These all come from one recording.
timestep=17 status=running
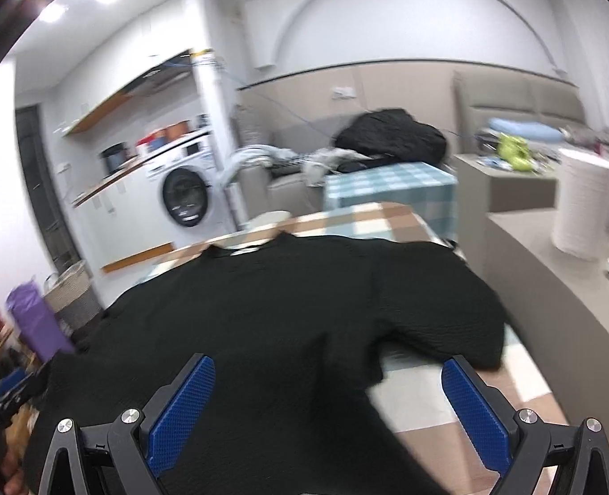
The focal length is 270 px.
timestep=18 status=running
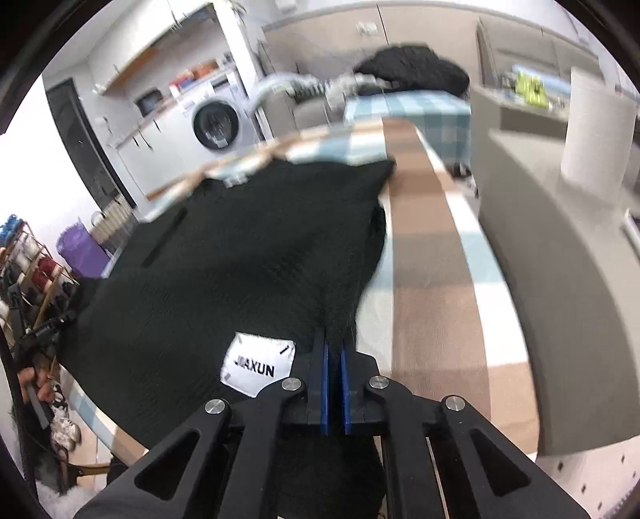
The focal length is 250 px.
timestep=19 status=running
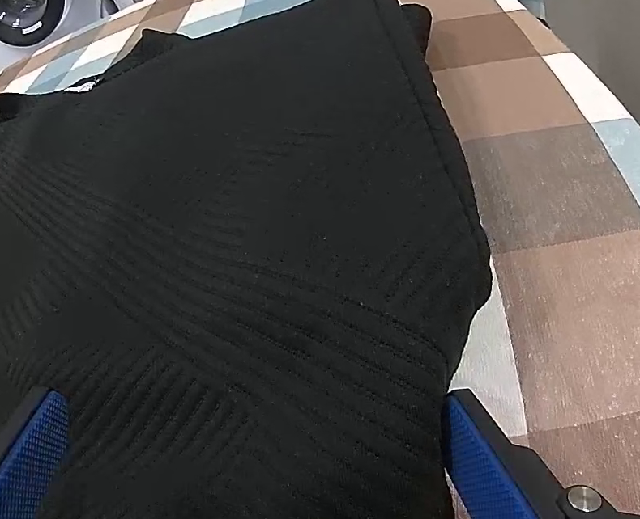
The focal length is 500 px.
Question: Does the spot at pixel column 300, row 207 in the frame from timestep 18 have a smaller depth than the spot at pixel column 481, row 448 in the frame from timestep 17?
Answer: No

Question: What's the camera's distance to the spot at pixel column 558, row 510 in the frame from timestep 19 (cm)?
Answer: 7.1 centimeters

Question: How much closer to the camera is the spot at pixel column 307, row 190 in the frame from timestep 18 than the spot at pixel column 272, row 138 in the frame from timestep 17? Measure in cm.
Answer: 205.5 centimeters

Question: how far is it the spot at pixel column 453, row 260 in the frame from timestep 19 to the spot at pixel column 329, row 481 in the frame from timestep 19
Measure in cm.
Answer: 7.7 centimeters

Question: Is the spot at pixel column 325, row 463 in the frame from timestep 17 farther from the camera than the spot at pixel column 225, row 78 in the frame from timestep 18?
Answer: No

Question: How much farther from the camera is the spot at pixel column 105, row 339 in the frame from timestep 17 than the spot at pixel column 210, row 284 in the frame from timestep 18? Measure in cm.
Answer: 15.8 centimeters

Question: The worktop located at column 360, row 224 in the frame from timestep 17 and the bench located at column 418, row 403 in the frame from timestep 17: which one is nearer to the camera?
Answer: The bench

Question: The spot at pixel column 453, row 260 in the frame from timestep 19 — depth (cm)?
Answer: 15.3 centimeters

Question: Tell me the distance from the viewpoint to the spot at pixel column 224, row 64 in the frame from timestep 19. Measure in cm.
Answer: 27.1 centimeters

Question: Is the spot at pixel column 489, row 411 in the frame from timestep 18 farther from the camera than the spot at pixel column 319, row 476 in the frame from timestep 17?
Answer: No

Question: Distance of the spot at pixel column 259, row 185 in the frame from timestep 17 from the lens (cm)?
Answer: 189.4 centimeters

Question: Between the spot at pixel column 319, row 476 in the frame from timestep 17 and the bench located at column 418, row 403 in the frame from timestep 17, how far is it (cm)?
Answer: 10.6 centimeters

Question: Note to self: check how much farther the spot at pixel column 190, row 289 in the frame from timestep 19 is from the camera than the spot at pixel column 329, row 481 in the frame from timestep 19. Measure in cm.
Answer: 5.5 centimeters

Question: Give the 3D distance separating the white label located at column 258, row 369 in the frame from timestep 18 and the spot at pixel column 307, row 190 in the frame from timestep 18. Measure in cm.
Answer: 22.7 centimeters

